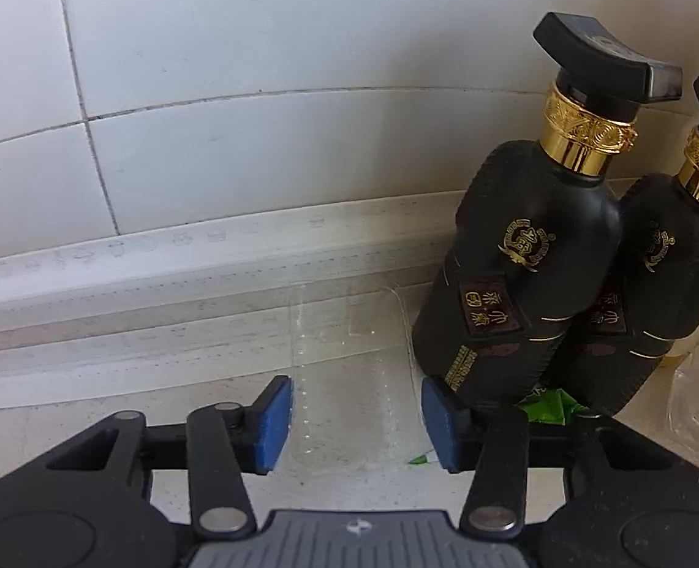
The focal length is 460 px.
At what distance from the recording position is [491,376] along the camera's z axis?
0.178m

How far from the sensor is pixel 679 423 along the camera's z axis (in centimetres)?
19.1

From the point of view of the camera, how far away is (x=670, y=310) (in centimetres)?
14.3

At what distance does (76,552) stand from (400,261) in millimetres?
159

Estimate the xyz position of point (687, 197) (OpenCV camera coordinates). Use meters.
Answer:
(0.128, -0.032, 0.133)

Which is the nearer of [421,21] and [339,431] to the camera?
[421,21]

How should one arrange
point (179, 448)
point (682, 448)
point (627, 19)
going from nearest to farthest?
point (179, 448)
point (627, 19)
point (682, 448)

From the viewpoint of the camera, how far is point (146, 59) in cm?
12.7

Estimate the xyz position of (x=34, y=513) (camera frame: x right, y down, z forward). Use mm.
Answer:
(-53, 39, 54)

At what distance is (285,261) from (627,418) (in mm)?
191

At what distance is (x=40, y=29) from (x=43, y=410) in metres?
0.166

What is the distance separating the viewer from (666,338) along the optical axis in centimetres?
15.0

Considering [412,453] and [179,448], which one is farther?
[412,453]

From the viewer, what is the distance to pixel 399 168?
0.180 m

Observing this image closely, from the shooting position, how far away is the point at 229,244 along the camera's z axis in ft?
0.555

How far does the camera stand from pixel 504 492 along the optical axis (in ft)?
0.215

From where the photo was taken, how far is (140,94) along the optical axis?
13.4cm

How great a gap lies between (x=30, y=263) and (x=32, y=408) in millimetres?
77

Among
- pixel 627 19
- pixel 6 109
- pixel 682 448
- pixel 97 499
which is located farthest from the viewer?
pixel 682 448

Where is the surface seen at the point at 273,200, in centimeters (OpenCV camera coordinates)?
(-3.0, -3.3, 17.4)

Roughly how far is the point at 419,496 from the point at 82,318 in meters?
0.156

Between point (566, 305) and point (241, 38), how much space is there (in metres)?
0.143

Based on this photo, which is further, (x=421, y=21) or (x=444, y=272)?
(x=444, y=272)
